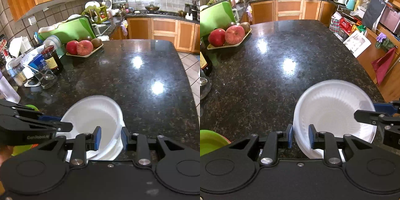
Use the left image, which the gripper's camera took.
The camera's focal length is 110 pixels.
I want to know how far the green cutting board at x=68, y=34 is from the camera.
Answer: About 65.1 cm
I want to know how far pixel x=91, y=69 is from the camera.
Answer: About 45.4 cm
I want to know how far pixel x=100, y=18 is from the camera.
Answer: About 160.1 cm
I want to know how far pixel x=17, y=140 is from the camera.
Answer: About 9.8 cm
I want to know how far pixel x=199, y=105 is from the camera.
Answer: About 116.2 cm
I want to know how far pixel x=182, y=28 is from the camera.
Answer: About 158.9 cm
